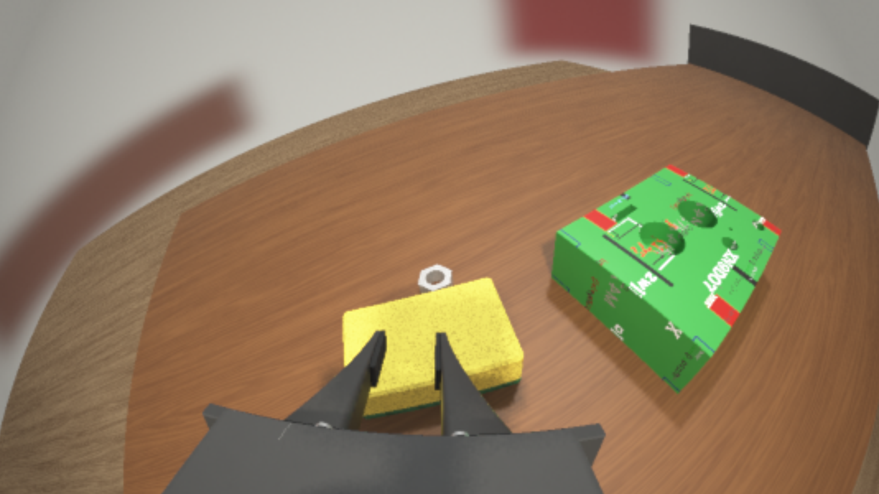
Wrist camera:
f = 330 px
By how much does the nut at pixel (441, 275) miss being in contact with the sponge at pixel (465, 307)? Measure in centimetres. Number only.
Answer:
2
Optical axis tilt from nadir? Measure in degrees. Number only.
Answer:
50
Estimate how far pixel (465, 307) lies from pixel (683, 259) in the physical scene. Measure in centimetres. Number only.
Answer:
16
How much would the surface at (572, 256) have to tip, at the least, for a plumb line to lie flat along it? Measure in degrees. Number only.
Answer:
1
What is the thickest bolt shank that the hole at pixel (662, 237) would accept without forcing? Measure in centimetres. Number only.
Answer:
4
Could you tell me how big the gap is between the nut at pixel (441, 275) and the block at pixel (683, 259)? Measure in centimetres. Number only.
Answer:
8
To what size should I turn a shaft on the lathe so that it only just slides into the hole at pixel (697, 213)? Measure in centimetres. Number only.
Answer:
4
